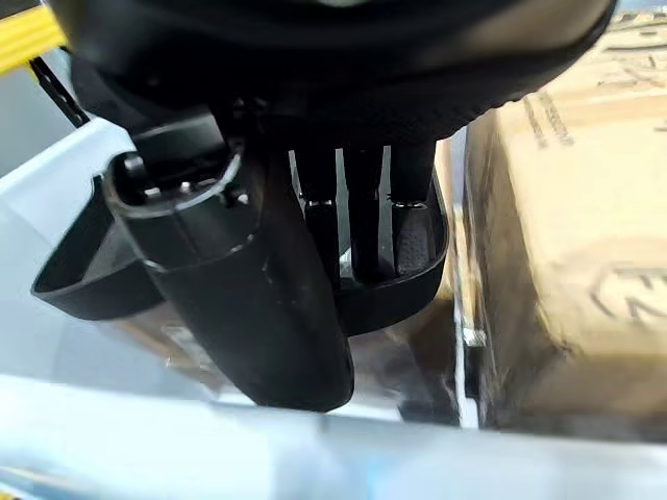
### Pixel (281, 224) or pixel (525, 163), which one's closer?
pixel (281, 224)

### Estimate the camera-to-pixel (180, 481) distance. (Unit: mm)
105

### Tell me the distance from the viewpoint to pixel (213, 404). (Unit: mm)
104

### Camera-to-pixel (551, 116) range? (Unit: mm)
161

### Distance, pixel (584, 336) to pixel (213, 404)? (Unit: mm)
119

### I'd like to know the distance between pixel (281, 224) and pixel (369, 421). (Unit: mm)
65

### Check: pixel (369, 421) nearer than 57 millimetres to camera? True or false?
false

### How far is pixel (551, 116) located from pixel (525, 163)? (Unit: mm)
41

